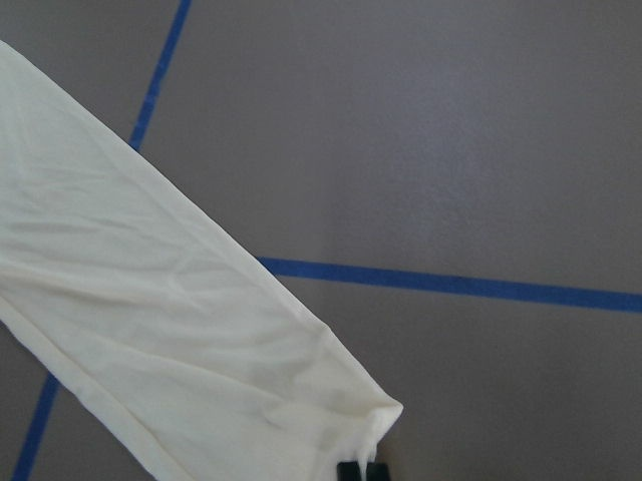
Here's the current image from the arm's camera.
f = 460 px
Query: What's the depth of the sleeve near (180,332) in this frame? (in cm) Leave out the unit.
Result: 27
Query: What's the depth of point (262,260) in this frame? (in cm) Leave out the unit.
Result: 28
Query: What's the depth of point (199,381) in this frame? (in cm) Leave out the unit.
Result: 25
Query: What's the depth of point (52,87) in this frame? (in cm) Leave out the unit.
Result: 36
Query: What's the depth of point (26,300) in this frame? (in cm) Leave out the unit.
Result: 29
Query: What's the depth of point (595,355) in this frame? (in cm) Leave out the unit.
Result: 23
